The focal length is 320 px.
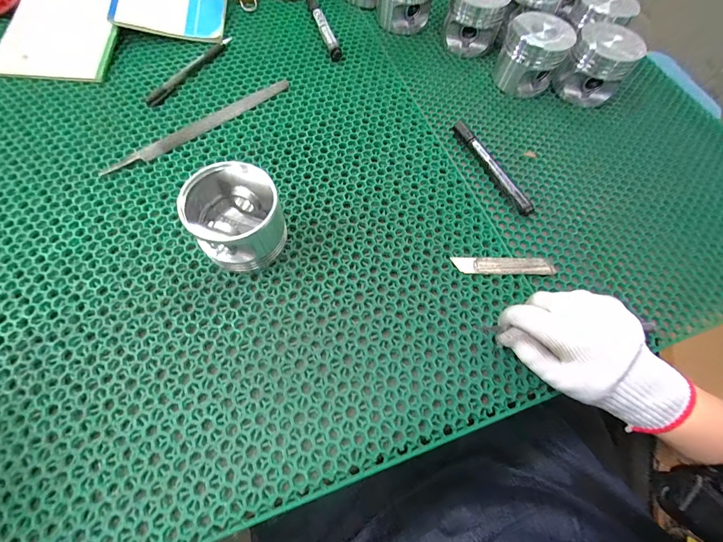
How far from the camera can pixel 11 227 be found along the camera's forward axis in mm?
321

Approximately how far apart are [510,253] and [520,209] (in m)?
0.055

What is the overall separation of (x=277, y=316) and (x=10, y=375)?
22.0 cm

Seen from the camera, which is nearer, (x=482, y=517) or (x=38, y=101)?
(x=482, y=517)

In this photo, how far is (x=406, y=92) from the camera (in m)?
0.430

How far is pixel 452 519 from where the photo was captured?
12.34 inches

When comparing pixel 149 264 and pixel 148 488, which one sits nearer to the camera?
pixel 148 488

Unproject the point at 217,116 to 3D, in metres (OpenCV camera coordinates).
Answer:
(-0.178, -0.190, 0.396)

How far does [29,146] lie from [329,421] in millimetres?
448

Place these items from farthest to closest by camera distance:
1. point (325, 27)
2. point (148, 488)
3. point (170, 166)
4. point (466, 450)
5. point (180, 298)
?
point (325, 27) → point (466, 450) → point (170, 166) → point (180, 298) → point (148, 488)

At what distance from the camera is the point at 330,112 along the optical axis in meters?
0.408

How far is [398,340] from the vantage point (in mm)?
297

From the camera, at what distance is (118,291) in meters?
0.301

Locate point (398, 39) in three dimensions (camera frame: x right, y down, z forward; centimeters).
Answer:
(5.6, -34.7, 48.0)

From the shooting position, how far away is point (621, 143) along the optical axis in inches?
16.40

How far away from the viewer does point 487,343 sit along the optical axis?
299mm

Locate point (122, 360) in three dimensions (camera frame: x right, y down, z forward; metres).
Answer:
(-0.207, 0.078, 0.277)

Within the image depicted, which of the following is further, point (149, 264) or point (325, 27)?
point (325, 27)

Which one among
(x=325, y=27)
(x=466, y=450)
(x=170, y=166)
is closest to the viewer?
(x=170, y=166)

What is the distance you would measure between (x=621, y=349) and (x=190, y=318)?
362 millimetres

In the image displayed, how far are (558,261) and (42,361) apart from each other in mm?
491

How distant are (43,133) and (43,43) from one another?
0.145 meters

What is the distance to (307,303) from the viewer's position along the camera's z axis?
0.306 meters
